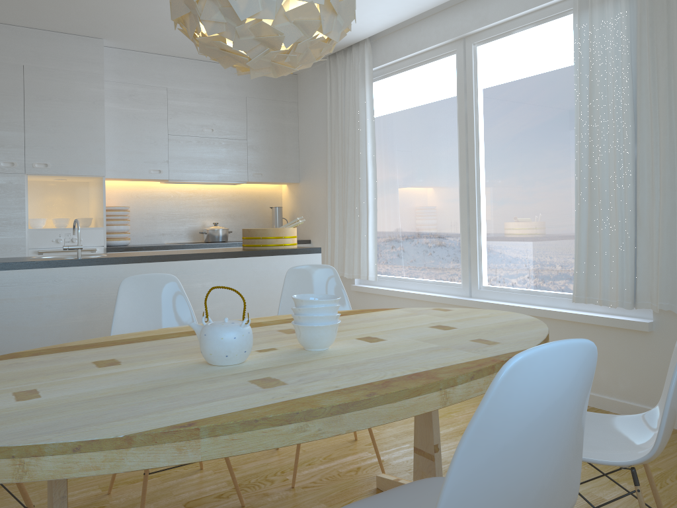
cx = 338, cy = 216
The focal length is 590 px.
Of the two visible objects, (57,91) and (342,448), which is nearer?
(342,448)

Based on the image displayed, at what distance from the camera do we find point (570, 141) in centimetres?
365

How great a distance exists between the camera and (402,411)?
1.32 metres

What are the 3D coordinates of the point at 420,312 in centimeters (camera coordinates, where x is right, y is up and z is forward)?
(35, -40, 246)

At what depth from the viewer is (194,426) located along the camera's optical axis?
3.64ft

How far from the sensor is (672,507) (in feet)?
7.31

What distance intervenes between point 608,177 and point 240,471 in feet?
8.05

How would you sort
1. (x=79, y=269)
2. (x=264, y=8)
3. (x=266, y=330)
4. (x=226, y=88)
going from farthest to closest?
1. (x=226, y=88)
2. (x=79, y=269)
3. (x=266, y=330)
4. (x=264, y=8)

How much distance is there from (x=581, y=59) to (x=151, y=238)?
4117mm

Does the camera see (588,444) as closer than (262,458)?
Yes

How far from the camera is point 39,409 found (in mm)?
1239

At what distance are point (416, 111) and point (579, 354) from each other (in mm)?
3964

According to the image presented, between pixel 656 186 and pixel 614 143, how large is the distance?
33cm

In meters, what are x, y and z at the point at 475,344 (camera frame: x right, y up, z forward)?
(0.42, -0.39, 1.80)

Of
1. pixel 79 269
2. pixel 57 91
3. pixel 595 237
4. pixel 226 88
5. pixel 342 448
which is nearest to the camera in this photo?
pixel 342 448

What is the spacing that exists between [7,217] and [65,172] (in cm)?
55

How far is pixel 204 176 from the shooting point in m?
5.60

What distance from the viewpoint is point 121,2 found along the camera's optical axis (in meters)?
4.13

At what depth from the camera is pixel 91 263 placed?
3.13 meters

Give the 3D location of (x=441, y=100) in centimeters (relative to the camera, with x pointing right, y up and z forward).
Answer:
(80, 91, 458)

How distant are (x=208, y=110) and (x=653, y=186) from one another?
13.1 ft

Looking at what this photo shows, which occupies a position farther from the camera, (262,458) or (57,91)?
(57,91)

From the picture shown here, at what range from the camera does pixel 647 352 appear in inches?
125
